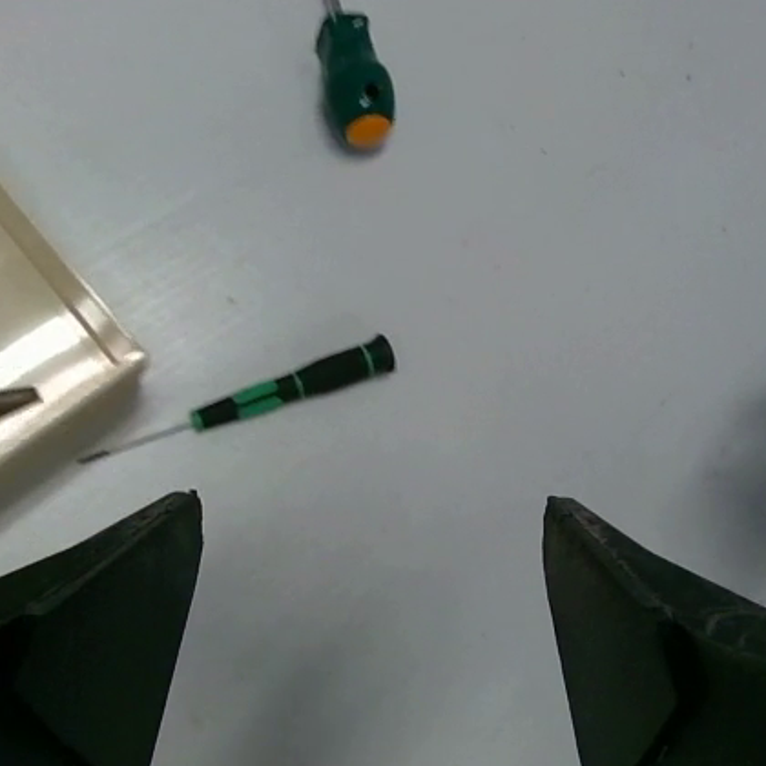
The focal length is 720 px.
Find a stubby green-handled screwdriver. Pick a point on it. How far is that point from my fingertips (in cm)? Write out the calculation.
Where the fingertips would meet: pixel (369, 512), depth: about 14.9 cm
Stubby green-handled screwdriver: pixel (358, 82), depth: about 33.0 cm
Ahead = object depth - fingertip depth = 33.0 - 14.9 = 18.1 cm
Right of the fingertips: about -1.2 cm
Down from the fingertips: about -17.8 cm
Straight-line distance = sqrt(ahead^2 + right^2 + down^2) = sqrt(18.1^2 + (-1.2)^2 + (-17.8)^2) = 25.4 cm
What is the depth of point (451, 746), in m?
0.35
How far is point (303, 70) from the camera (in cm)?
35.4
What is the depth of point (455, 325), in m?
0.37
